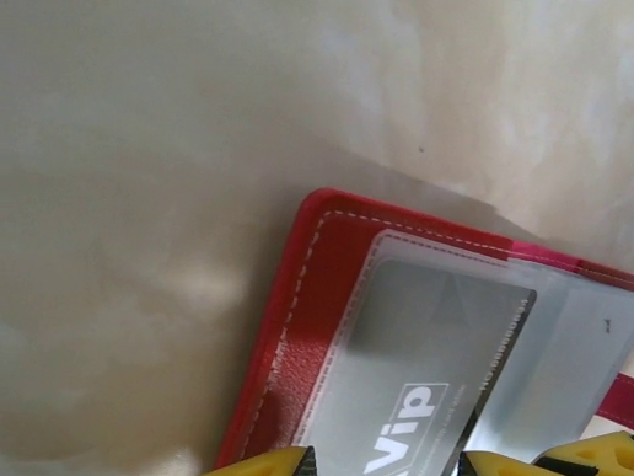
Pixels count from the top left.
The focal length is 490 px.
Query: How far off are the gripper fingertips from the black credit card at pixel (417, 378)? Roughly is fine.
Result: 1 in.
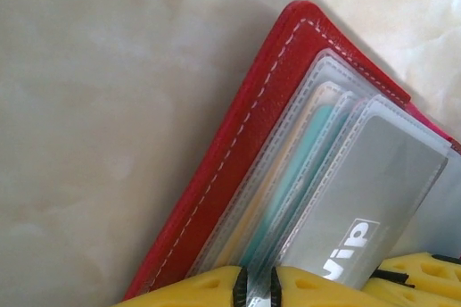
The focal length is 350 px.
Query: How far off are the gripper fingertips from the beige card at pixel (253, 205)? Roughly is fine.
Result: 1 in.
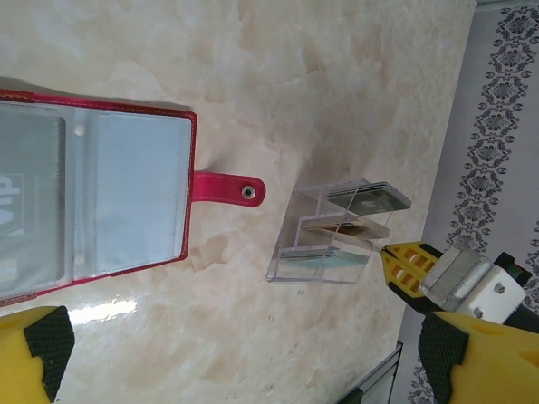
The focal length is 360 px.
Query: How far off are the gripper fingertips from the pocketed card at pixel (4, 204)?
A. 1 in
B. 5 in
C. 3 in
Result: B. 5 in
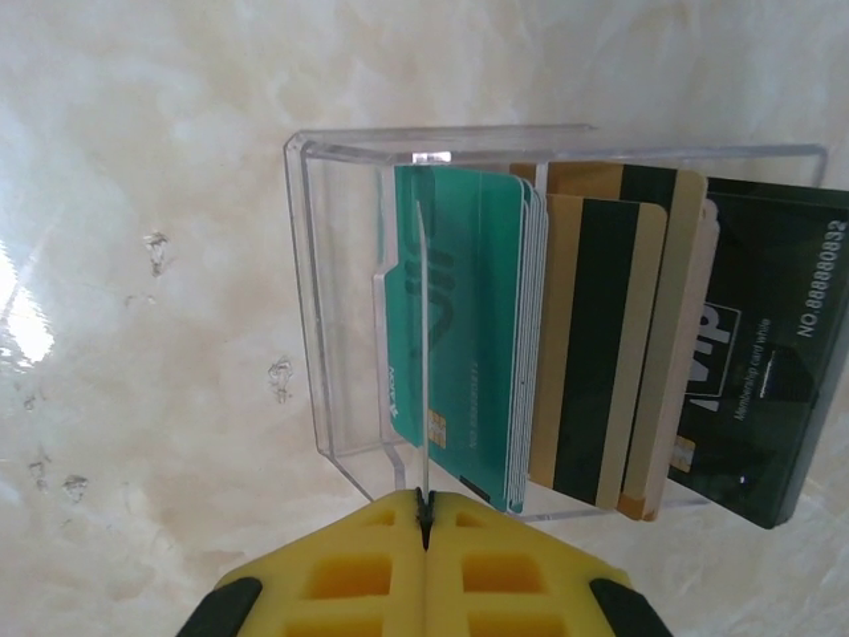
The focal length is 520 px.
Query: How far off are the gripper fingertips from the black card printed VIP?
A. 8 in
B. 4 in
Result: B. 4 in
